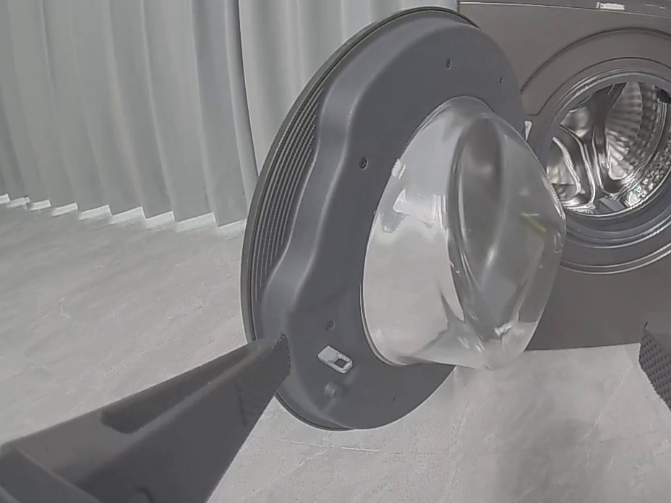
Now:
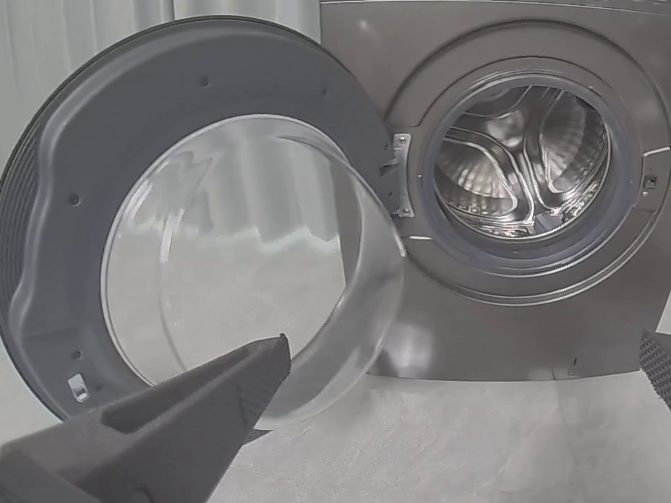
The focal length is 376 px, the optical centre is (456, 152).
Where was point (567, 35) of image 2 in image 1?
[661, 40]
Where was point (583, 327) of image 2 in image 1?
[655, 292]
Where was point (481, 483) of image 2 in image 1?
[581, 436]
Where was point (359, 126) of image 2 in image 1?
[514, 112]
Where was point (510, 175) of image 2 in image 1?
[577, 162]
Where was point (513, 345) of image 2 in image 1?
[597, 312]
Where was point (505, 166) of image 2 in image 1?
[573, 154]
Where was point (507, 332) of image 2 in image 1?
[594, 299]
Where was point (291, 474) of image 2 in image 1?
[404, 448]
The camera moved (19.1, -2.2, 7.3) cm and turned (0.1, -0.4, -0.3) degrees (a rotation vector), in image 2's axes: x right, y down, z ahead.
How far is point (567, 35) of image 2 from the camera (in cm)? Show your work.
Match in image 1: (661, 40)
Lens distortion: too large to triangulate
Depth ≈ 47.7 cm
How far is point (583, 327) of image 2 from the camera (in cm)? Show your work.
Match in image 1: (655, 292)
Lens distortion: too large to triangulate
Depth ≈ 63.6 cm
